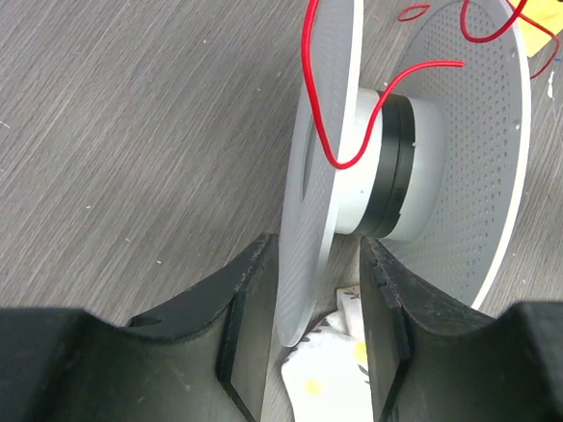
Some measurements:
From the viewpoint of this photo, the patterned cloth at <325, 368> is 0.286m away.
Laterally, the patterned cloth at <325, 368> lies away from the gripper tips by 0.004m right.
